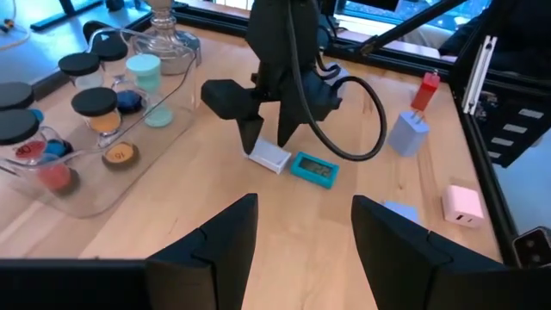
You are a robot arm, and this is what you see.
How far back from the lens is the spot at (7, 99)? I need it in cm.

29.6 cm.

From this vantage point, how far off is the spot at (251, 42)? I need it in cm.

24.5 cm.

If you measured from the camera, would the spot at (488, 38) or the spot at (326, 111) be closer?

The spot at (326, 111).

